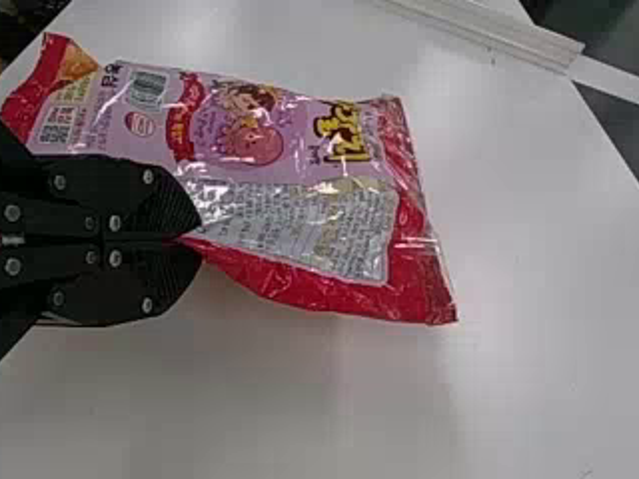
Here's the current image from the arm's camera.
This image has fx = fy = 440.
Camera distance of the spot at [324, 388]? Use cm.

Somewhere near 22.5 cm.

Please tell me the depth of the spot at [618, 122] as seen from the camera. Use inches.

I'd say 101.8 in.

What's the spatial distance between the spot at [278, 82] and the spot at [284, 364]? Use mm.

approx 262 mm

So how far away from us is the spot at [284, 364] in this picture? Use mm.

228 mm from the camera.

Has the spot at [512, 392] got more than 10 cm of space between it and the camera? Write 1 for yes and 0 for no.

1

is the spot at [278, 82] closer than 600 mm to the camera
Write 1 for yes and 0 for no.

1

